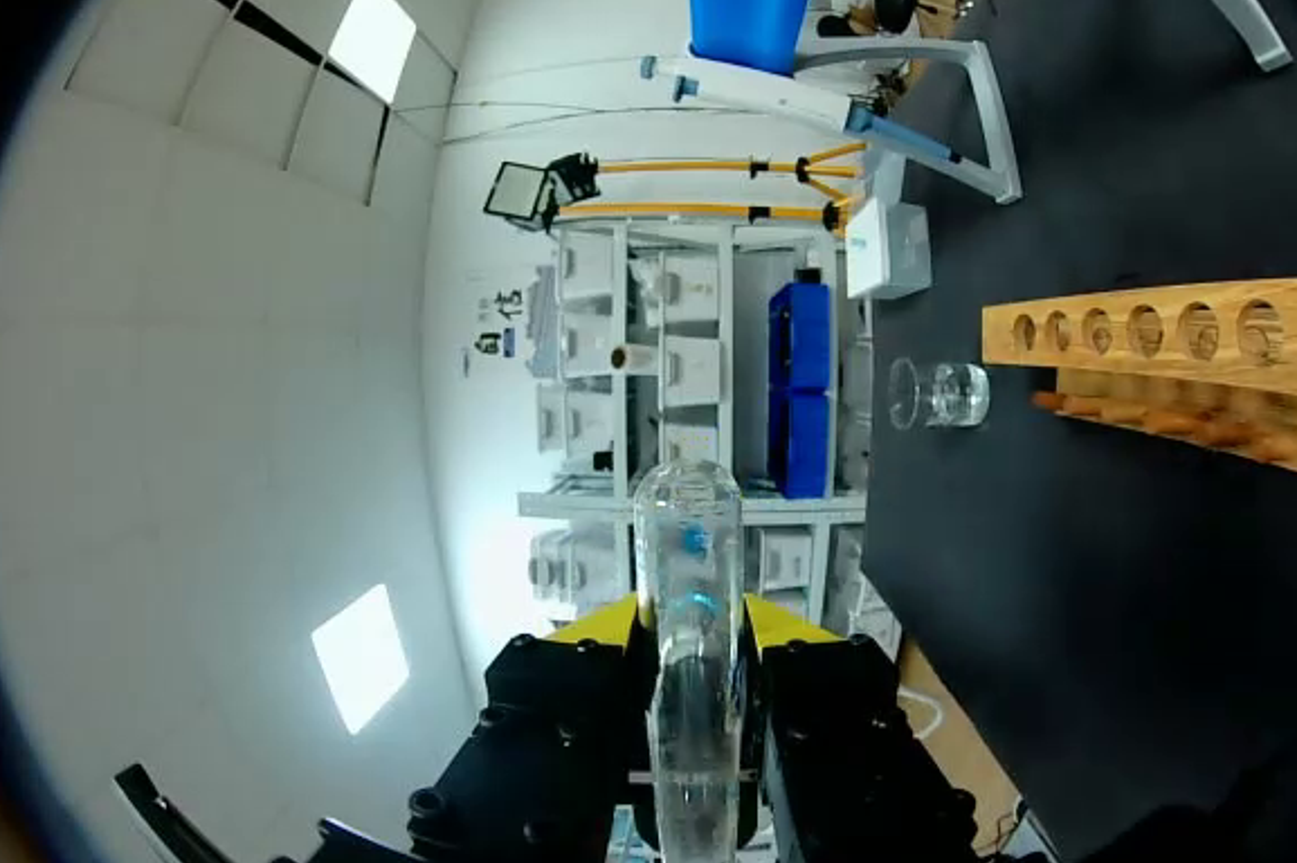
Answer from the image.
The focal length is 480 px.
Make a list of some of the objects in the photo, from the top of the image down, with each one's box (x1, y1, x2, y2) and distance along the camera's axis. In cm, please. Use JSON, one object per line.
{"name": "white box", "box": [845, 198, 933, 299], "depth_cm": 46.9}
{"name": "white box", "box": [557, 234, 614, 303], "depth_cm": 178.8}
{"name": "white box", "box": [659, 254, 719, 324], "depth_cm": 177.9}
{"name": "blue storage bin", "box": [769, 281, 832, 393], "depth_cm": 172.6}
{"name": "white box", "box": [560, 312, 616, 378], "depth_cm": 186.9}
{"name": "white box", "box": [661, 335, 722, 407], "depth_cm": 176.0}
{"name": "clear glass beaker", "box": [888, 357, 989, 429], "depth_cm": 37.2}
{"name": "white box", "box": [537, 384, 614, 458], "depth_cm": 194.6}
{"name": "blue storage bin", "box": [767, 389, 829, 499], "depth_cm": 179.6}
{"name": "white box", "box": [661, 423, 719, 463], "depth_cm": 189.8}
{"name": "white plastic bin", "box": [560, 524, 625, 614], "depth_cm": 202.6}
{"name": "white box", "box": [760, 528, 811, 591], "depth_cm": 198.1}
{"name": "white plastic bin", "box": [528, 528, 569, 600], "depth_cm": 201.3}

